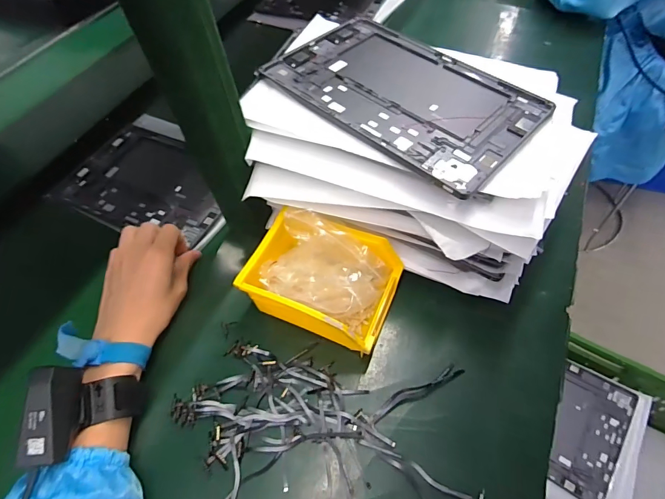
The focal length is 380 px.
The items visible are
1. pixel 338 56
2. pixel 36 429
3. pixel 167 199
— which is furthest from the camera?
pixel 167 199

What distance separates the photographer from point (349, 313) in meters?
0.41

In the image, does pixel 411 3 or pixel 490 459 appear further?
pixel 411 3

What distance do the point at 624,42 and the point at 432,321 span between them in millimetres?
814

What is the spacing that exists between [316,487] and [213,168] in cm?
30.3

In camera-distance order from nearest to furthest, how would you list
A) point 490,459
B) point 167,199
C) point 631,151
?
point 490,459 → point 167,199 → point 631,151

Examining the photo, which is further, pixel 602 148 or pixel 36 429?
pixel 602 148

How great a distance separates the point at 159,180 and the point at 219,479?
40.2 cm

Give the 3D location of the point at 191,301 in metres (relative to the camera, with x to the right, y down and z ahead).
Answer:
(-0.159, 0.058, 0.430)

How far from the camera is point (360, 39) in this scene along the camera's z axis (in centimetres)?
44.2

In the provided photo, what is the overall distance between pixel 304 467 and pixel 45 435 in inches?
8.03

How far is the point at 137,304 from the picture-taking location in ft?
1.23

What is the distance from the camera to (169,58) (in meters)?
0.28

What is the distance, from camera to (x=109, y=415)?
1.064 feet

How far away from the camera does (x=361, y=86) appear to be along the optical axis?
0.39 meters

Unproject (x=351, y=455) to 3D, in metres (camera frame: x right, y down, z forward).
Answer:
(0.017, 0.185, 0.344)

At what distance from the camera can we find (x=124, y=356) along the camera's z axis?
1.179ft

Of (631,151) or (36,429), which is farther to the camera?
(631,151)

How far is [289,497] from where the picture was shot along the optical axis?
32.8 cm

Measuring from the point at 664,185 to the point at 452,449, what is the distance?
1420mm

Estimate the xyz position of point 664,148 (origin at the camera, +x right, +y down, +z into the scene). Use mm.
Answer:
(778, -236, 895)

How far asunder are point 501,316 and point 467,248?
0.12 m

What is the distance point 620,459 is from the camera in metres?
0.75
